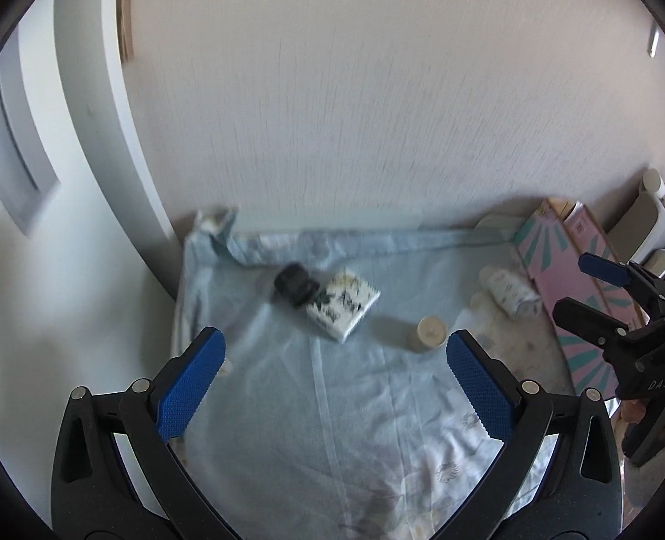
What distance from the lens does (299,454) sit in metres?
0.21

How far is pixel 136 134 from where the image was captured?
0.17 meters

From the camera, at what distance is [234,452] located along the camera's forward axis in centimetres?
20.3

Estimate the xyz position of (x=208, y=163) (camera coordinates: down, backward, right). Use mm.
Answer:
(-104, -224, -121)

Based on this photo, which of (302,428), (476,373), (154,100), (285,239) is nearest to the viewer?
(476,373)

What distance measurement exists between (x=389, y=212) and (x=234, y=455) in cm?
32.4

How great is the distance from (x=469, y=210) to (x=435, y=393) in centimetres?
24.0

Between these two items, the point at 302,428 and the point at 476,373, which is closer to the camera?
the point at 476,373

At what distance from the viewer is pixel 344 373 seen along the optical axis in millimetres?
269

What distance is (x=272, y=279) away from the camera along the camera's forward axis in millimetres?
311

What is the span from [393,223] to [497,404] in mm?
283

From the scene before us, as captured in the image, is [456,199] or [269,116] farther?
[456,199]

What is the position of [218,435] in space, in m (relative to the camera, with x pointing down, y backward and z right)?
(0.167, -0.210, -0.115)

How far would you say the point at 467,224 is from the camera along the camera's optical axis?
0.35m

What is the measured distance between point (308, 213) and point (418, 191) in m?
0.13

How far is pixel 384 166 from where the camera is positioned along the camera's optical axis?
258 millimetres

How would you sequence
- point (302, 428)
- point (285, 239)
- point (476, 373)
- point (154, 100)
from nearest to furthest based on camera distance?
1. point (476, 373)
2. point (154, 100)
3. point (302, 428)
4. point (285, 239)

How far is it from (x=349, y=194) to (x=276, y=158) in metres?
0.09

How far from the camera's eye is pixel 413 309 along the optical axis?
12.86 inches

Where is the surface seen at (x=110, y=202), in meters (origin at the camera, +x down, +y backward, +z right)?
(-0.069, -0.195, -0.229)

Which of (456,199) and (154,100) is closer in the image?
(154,100)

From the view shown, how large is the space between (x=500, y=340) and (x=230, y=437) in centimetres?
36.2

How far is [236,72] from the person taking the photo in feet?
0.51
